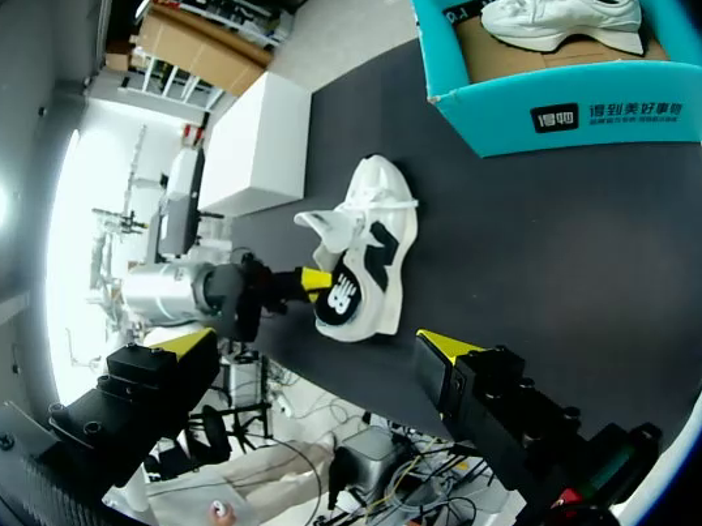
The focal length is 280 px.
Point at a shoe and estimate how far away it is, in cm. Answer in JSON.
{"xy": [371, 236], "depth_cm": 37.4}
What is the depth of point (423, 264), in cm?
38.3
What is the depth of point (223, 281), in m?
0.380
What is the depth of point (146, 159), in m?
3.878
